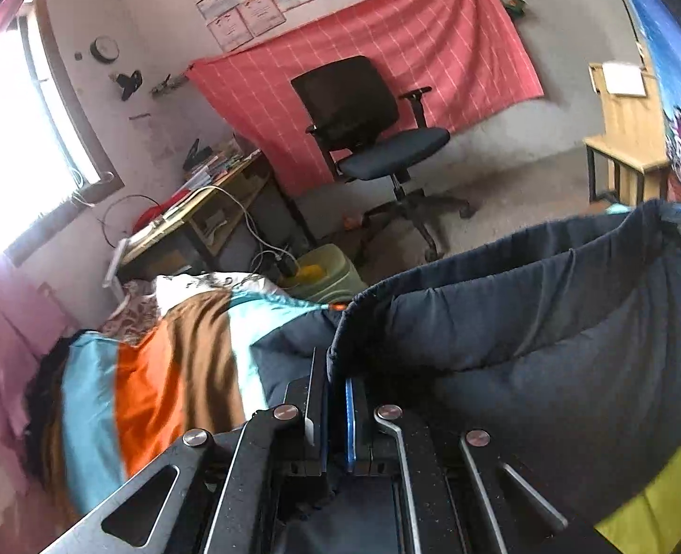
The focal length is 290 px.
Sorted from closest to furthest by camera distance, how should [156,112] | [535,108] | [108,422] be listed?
[108,422], [156,112], [535,108]

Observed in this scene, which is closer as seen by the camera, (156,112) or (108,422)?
(108,422)

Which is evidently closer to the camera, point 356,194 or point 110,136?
point 110,136

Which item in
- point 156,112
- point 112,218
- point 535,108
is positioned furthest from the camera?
point 535,108

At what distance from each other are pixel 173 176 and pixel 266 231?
746mm

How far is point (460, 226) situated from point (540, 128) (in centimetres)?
103.4

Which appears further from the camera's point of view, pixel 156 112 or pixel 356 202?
pixel 356 202

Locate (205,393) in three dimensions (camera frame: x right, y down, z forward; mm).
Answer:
(-182, 157, 335)

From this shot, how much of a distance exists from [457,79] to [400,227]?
0.97 meters

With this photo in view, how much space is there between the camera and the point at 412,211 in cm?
133.5

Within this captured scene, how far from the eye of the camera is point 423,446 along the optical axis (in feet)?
0.20

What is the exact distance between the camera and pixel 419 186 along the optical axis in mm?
1670

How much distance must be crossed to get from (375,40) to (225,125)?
957 millimetres

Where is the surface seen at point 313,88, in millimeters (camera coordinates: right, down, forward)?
(-126, -915, 1181)

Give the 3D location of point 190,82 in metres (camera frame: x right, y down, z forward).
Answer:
(-0.844, -1.119, 1.200)

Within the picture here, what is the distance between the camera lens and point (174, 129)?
1.24m

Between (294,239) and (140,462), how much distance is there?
1630 millimetres

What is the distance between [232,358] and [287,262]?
0.50 meters

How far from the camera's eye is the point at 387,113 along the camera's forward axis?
1281 mm

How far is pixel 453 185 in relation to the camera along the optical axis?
1658mm

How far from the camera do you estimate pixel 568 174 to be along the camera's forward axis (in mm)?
1267

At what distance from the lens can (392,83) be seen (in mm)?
1293

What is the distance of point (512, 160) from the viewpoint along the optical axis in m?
1.54
